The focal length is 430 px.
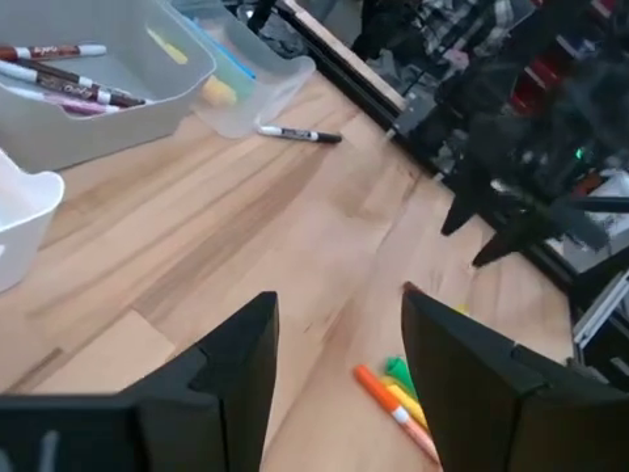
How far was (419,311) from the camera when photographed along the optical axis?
93 millimetres

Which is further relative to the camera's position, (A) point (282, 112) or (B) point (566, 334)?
(B) point (566, 334)

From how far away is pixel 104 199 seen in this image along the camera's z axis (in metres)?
0.33

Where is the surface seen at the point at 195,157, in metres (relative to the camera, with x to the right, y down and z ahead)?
(-0.119, -0.078, 0.422)

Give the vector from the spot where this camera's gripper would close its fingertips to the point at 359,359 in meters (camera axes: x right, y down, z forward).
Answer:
(0.033, 0.093, 0.276)

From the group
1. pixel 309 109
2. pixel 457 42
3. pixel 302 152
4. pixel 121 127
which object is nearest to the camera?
pixel 121 127

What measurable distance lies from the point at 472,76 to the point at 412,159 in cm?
15.2

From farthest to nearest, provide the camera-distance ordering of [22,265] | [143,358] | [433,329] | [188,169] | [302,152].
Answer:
[302,152]
[188,169]
[143,358]
[22,265]
[433,329]

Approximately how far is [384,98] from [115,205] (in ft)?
1.75

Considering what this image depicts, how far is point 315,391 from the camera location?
1.112 ft

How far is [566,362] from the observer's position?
594mm

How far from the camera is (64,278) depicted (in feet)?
0.92

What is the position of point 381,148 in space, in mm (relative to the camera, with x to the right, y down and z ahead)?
(105, -136, 667)

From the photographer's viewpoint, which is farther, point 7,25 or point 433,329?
point 7,25

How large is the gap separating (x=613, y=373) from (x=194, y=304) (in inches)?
30.37

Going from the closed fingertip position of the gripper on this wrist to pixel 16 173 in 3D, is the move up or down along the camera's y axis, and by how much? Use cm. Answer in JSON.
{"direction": "up", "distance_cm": 5.7}

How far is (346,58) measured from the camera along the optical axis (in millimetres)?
802

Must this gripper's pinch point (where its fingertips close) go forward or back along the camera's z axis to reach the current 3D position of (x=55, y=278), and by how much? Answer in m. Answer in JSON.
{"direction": "forward", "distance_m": 0.168}

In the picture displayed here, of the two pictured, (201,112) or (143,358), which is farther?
(201,112)

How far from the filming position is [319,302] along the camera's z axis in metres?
0.40

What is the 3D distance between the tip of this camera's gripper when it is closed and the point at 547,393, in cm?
5.6

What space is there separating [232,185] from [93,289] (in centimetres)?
17.9

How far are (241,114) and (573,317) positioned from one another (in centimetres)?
60.9

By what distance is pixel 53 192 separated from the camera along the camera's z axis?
23.5cm

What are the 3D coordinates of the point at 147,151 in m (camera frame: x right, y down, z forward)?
(-0.156, -0.079, 0.391)

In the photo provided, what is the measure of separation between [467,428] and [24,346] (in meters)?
0.26

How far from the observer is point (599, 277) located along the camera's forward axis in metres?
0.70
